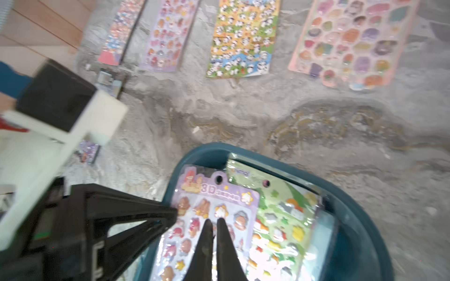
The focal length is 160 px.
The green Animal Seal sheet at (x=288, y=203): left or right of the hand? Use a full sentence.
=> The side of the gripper that the green Animal Seal sheet at (x=288, y=203) is on is the right.
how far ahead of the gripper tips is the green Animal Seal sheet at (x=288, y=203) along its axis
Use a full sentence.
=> Along where the gripper points, the separation between its tips and the green Animal Seal sheet at (x=288, y=203) is 1.4 inches.
